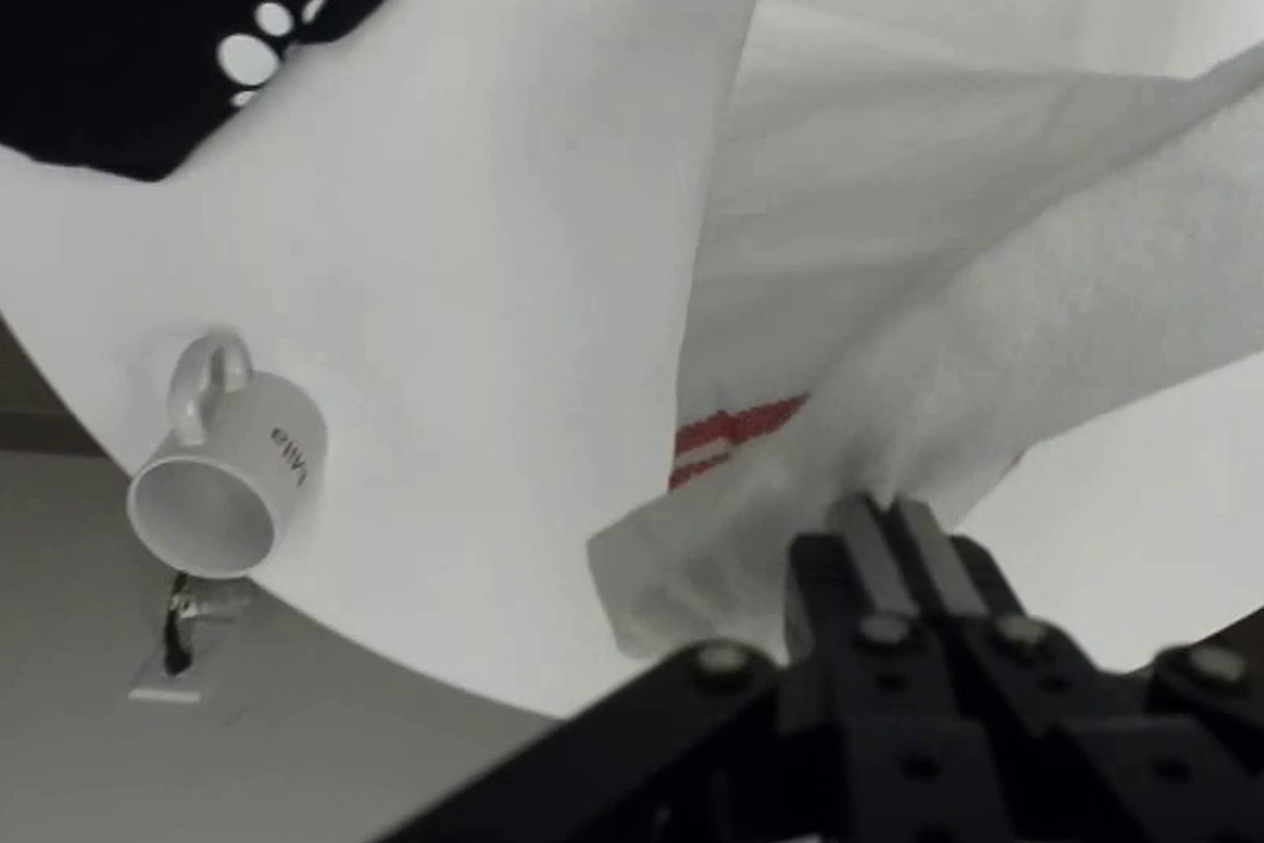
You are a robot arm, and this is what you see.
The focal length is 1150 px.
Were the white mug exchanged with an item placed at the very middle of the picture, in which direction, left or right, would the white mug be carried?
Answer: Right.
With x increasing rightward, is the step dx from the image centre to the white mug positive?
Answer: No.
